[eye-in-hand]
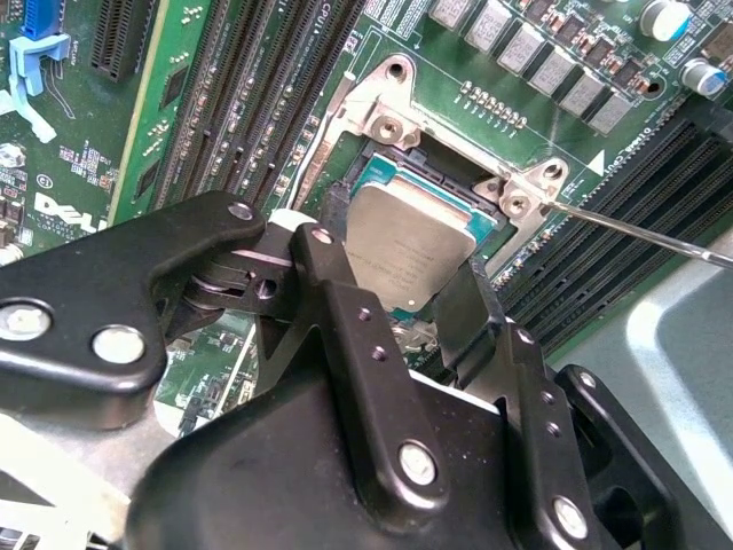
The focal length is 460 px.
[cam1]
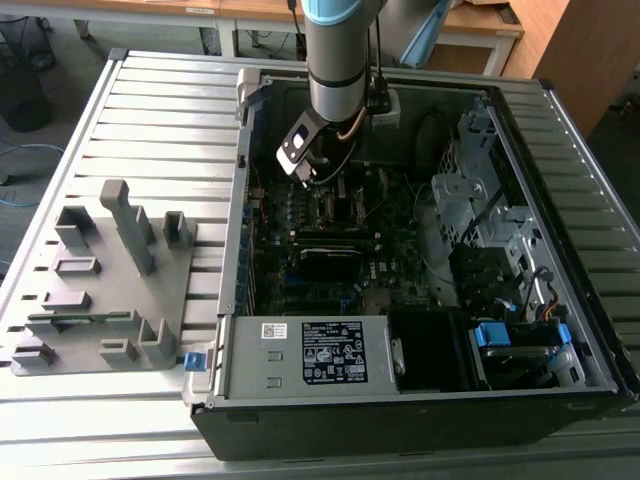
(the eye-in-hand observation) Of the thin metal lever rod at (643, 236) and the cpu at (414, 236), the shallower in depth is the thin metal lever rod.
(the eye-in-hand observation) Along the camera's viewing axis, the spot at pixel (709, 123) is 4.5 inches out.
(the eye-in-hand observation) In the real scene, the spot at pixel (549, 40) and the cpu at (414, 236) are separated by 2.5 inches, point to point.
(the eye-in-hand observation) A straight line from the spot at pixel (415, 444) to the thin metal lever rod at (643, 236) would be 3.1 inches long.
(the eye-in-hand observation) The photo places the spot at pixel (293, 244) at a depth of 4.4 inches.
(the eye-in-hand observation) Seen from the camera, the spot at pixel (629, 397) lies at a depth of 6.1 inches.
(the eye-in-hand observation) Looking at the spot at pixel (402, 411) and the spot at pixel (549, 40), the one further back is the spot at pixel (549, 40).
